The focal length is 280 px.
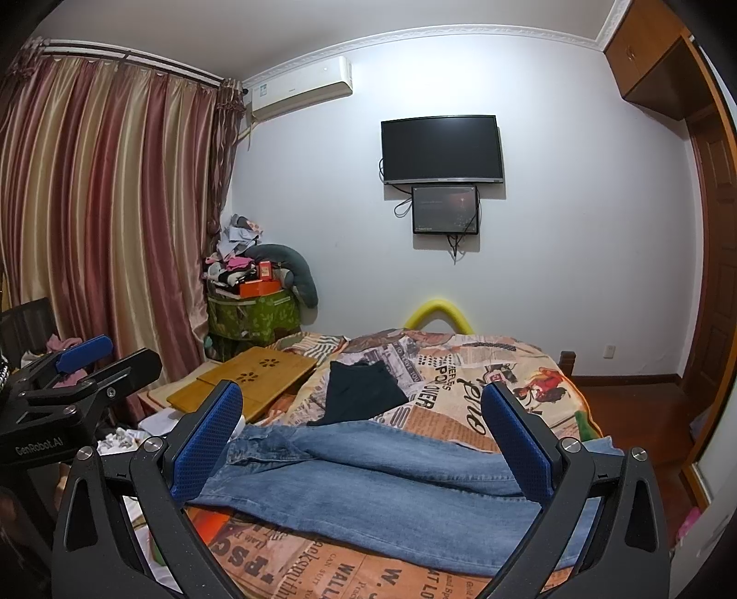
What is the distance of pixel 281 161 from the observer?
6.336 feet

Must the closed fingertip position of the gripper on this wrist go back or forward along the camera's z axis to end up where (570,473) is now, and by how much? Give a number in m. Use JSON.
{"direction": "back", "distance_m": 0.076}

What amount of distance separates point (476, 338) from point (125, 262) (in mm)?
1869

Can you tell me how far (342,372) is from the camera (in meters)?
0.850

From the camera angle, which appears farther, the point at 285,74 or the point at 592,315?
the point at 285,74

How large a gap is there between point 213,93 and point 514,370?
2766 millimetres

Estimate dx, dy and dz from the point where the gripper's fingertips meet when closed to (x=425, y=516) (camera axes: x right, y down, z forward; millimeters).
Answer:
(84, 238, 161)

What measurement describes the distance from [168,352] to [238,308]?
1.865ft

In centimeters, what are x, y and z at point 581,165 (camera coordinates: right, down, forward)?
(135.7, -86.5, 119.1)

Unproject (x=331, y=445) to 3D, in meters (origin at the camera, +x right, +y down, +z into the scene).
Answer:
(-0.049, 0.244, 0.454)

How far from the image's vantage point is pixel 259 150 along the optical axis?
6.510 feet

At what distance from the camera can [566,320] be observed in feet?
4.768

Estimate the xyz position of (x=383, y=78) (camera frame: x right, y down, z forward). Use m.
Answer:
(0.161, -1.579, 1.504)

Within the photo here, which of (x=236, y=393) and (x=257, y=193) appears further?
(x=257, y=193)

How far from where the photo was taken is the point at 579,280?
1.371 metres

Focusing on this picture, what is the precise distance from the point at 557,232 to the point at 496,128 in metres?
0.720

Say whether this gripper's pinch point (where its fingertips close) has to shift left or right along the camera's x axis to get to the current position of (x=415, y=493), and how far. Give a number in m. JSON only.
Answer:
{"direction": "right", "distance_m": 0.080}

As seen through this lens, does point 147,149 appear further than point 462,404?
Yes

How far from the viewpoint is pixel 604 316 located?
1.336 m

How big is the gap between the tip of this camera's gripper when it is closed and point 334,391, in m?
0.696

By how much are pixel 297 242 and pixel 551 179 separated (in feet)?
5.866

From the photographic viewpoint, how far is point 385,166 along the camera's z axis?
161.7 centimetres

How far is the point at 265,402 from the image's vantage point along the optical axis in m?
0.796

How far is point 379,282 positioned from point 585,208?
1.450m

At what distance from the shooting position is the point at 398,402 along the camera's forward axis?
625mm

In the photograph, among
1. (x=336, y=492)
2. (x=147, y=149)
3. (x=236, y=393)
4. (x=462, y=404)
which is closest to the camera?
(x=236, y=393)

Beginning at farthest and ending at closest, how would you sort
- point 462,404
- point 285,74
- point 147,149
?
point 285,74, point 147,149, point 462,404
